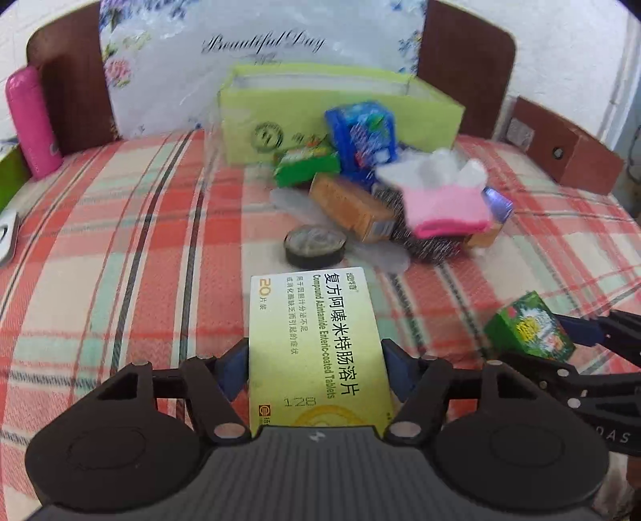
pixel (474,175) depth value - 24 cm.
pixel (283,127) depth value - 28 cm.
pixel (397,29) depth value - 32 cm.
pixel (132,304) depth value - 19 cm.
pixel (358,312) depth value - 14 cm.
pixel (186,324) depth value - 18 cm.
